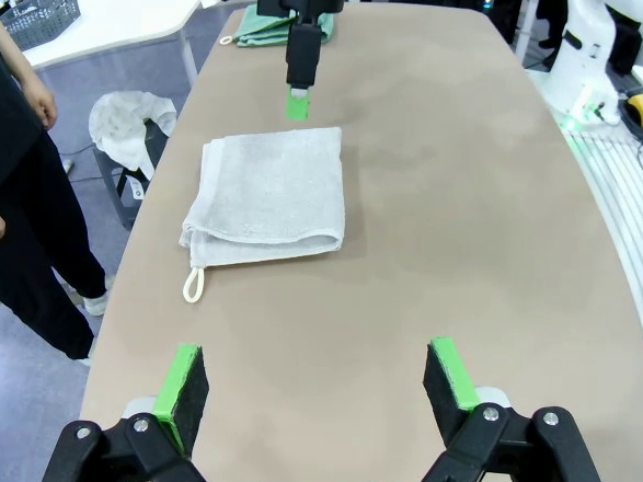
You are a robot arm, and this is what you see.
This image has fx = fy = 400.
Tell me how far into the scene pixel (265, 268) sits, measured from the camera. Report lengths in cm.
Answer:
About 40.7 centimeters from the camera.
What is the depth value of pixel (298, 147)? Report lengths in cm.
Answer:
It's 50.4 centimeters away.
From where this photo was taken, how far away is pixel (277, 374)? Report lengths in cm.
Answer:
It's about 34.2 centimeters away.
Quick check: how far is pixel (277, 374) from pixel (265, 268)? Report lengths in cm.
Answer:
11.3 centimeters or so.
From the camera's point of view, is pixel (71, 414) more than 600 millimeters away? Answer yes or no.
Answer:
yes
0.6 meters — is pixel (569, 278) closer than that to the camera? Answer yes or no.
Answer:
yes
